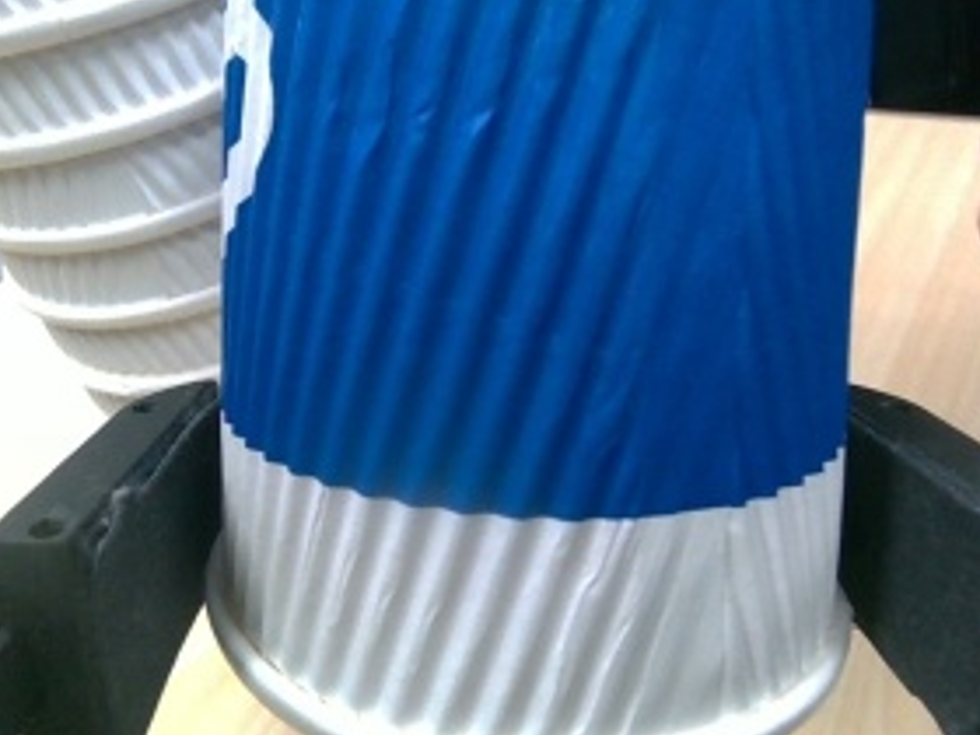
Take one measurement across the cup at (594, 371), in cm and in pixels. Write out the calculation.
Physical size ~ 5.6 cm
Opposite edges: (221, 359), (844, 379)
Apparent size = sqrt((844 - 221)**2 + (379 - 359)**2) = 623 px
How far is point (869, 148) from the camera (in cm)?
41.2
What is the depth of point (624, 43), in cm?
5.2
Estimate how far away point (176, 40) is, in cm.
10.7
